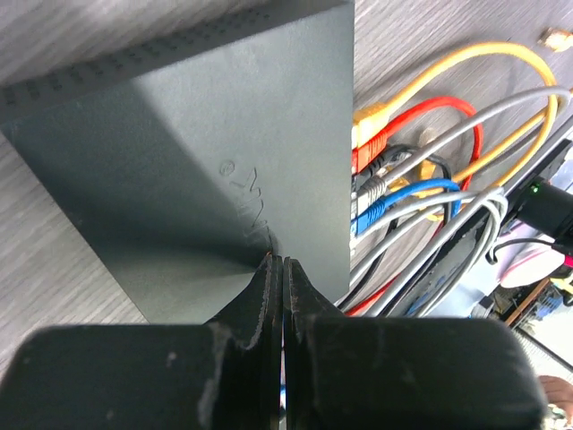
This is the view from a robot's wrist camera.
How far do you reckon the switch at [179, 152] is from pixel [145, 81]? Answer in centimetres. 2
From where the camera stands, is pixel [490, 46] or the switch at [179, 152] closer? switch at [179, 152]
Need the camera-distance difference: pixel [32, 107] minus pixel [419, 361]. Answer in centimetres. 4
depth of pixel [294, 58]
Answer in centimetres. 10
